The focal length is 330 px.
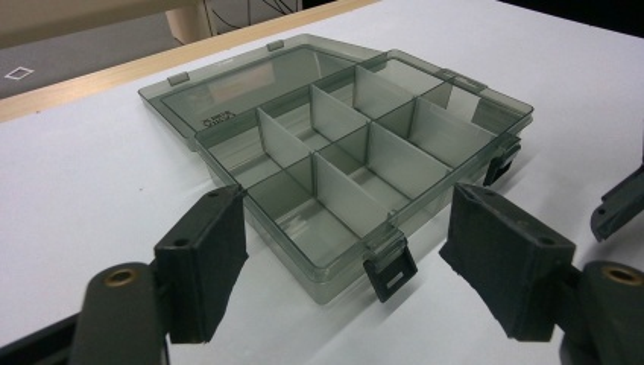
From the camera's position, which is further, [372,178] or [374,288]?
[372,178]

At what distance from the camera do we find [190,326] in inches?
2.78

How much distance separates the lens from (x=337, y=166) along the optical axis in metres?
0.22

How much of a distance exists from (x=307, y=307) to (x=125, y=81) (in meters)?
0.35

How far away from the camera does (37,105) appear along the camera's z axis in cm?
34.5

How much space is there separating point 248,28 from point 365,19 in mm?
173

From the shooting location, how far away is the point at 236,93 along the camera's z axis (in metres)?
0.32

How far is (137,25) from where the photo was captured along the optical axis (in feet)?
6.83

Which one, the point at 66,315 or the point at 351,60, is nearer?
the point at 66,315

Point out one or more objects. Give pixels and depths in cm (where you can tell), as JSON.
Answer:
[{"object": "box", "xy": [342, 160]}, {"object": "black latch", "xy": [391, 274], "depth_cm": 16.8}]

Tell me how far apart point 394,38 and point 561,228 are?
300mm

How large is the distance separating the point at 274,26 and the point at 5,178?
1.239ft

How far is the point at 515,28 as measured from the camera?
1.472 feet

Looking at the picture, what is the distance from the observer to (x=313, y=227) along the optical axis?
21.0 cm

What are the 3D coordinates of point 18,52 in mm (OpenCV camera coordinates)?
(-1655, -713, 1793)

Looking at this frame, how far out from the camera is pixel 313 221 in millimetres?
213

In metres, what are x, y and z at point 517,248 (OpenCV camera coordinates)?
(0.043, 0.014, 0.072)

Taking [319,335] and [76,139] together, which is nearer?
[319,335]
